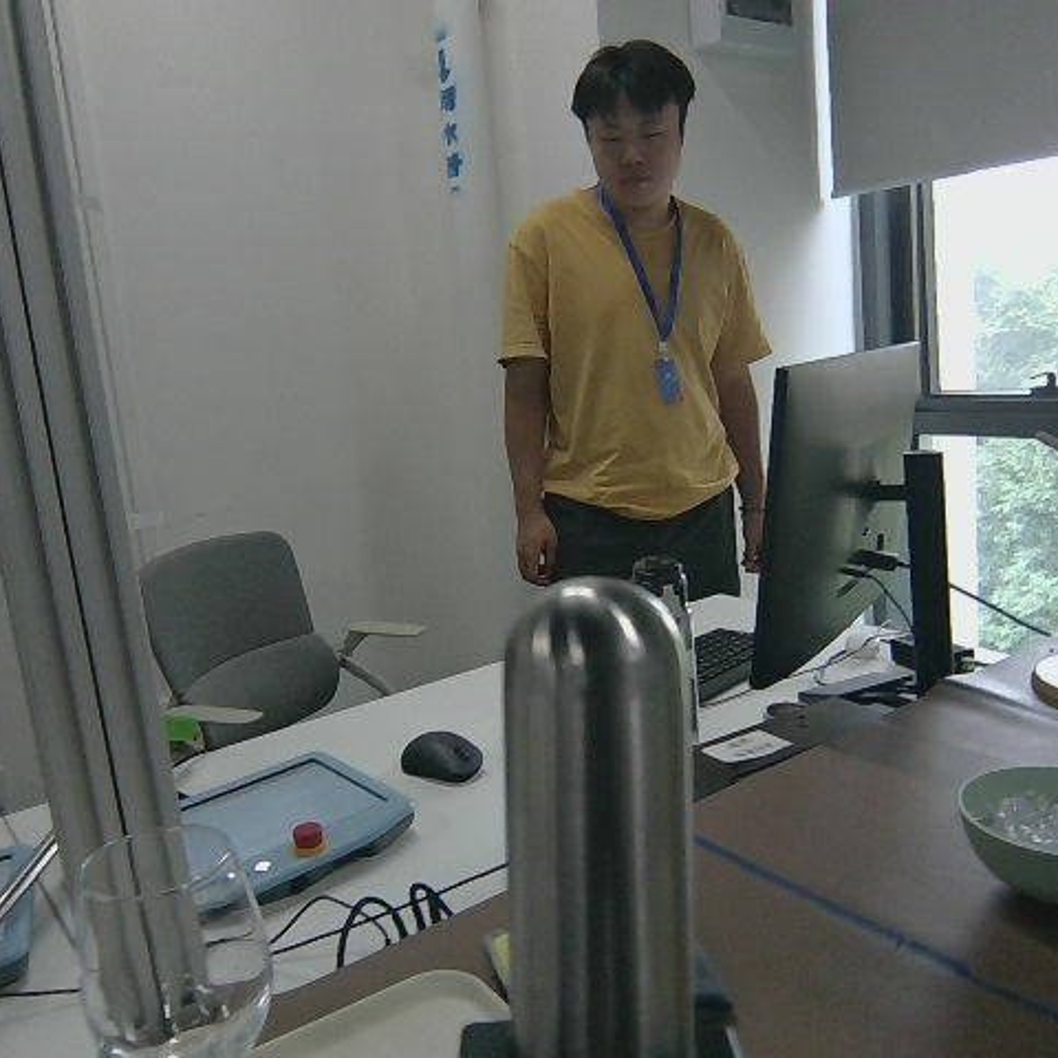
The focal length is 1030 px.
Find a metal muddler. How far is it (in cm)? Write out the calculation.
Location: (598, 717)
Edge pixels: (507, 820), (688, 816)
Span in pixels = √((688 − 507)² + (820 − 816)²) = 181 px
Actual span ≈ 1.9 cm
Depth = focal length × actual span / span in pixels = 1030 × 1.9 / 181 = 10.8 cm
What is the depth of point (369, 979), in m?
0.655
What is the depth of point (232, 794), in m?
1.125
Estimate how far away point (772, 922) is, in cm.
68.0
